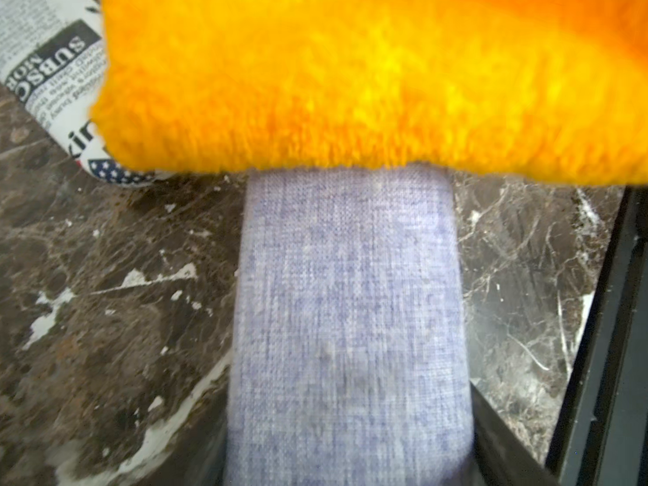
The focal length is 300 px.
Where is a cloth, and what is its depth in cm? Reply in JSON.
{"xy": [350, 399], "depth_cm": 6.5}
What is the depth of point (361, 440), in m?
0.063
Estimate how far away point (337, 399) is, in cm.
6.5
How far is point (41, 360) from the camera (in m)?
0.120
